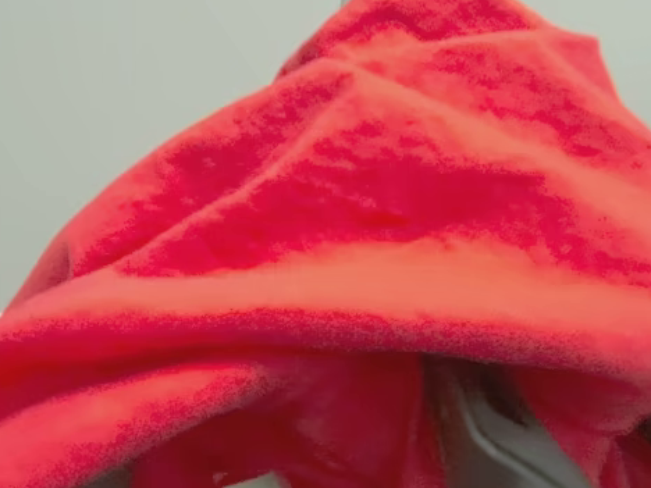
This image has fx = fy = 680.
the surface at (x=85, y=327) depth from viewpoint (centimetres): 7.4
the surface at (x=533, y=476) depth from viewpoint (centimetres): 7.6
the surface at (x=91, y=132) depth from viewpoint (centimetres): 58.4
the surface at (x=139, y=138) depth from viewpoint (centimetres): 61.3
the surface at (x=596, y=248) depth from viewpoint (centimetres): 9.5
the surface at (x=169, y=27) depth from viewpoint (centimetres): 59.4
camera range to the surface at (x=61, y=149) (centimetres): 57.3
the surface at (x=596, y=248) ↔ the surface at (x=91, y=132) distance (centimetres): 55.3
